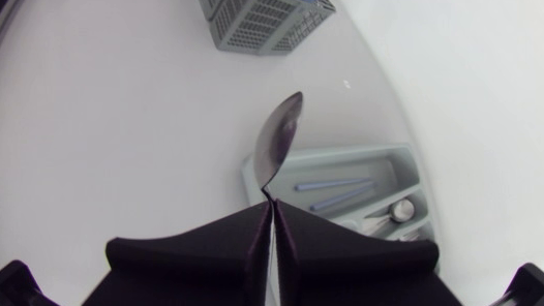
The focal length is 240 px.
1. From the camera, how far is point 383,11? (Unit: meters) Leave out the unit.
0.614
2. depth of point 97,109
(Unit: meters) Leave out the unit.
0.185
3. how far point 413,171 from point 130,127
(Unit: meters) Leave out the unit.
0.463
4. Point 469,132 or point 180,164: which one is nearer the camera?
point 180,164
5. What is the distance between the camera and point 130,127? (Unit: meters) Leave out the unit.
0.201
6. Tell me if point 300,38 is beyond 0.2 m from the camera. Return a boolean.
true
